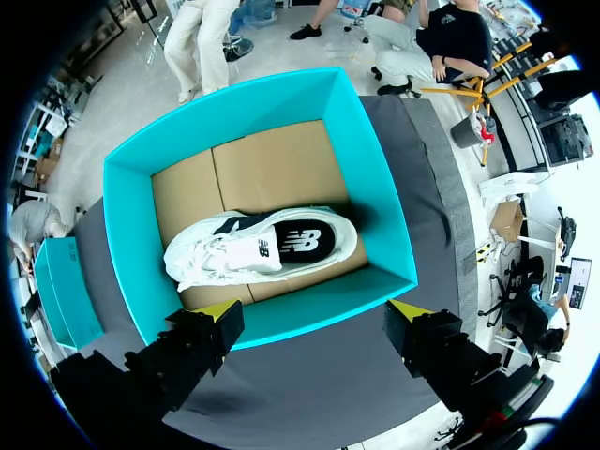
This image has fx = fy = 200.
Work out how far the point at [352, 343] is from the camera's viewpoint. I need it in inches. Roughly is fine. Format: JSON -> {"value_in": 14}
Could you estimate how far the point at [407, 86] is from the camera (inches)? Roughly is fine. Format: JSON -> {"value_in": 39}
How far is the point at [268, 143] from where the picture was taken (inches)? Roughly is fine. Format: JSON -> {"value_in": 12}
